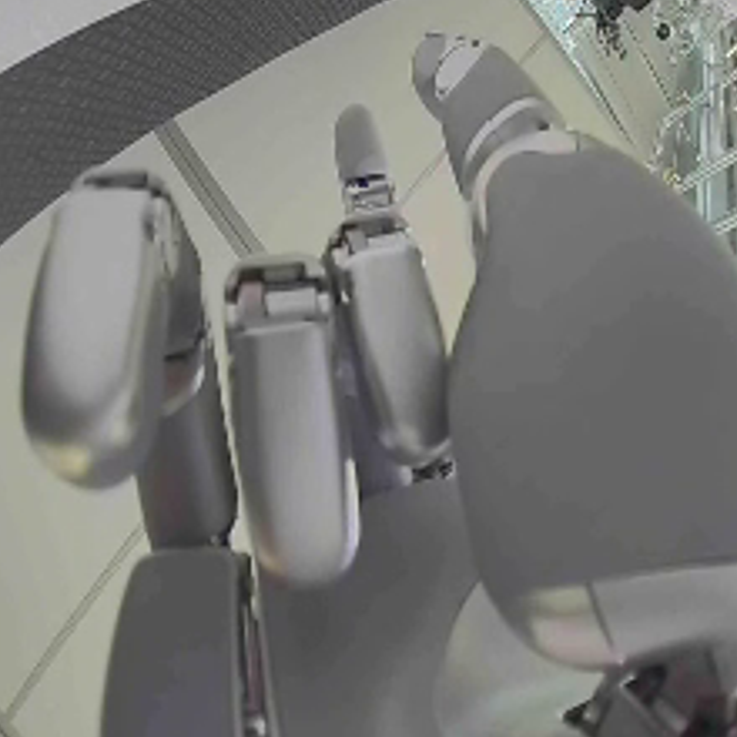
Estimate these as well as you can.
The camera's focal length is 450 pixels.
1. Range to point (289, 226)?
1.126 m.
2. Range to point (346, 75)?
1.144 m.
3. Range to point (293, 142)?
1.110 m.
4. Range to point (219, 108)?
1.010 m.
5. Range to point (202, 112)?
0.982 m.
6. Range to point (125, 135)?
0.293 m.
